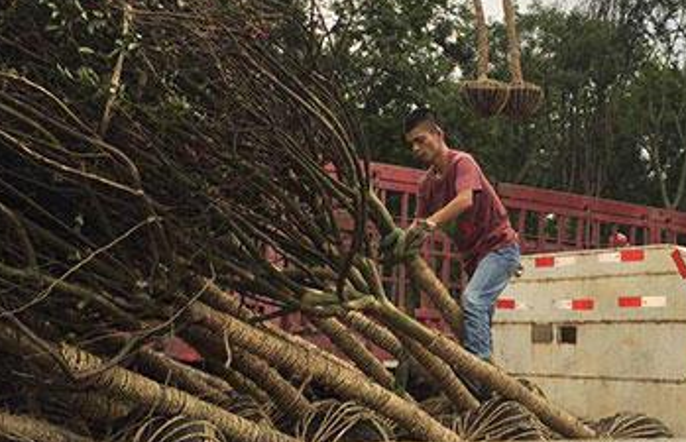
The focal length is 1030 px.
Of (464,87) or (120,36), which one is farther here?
(464,87)

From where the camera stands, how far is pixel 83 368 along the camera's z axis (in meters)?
3.20

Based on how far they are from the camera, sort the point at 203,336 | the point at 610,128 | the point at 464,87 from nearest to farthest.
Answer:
the point at 203,336 < the point at 464,87 < the point at 610,128

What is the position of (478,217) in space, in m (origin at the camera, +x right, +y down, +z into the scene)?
(0.64, -0.02, 4.85)

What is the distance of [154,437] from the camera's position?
10.6 ft

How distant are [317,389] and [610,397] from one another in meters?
1.56

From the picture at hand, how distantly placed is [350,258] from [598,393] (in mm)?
1721

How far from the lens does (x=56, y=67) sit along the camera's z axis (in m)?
3.02

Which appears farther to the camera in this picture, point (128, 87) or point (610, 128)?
point (610, 128)

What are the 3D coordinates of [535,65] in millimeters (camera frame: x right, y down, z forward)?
(3051, -2462, 16125)

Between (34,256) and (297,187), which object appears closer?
(34,256)

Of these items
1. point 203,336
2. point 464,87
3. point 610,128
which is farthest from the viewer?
point 610,128

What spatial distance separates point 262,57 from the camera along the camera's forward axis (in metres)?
3.52

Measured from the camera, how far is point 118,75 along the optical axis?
119 inches

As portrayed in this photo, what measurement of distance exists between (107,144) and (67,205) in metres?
0.29

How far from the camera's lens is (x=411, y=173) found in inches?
266

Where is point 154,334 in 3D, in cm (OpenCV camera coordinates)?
(-58, 35, 327)

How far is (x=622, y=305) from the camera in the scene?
4637mm

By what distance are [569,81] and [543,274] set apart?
1138 centimetres

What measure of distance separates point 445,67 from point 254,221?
11.4 metres

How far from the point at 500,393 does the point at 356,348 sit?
2.02 feet

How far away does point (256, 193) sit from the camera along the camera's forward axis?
358cm

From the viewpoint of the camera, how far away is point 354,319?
407 cm
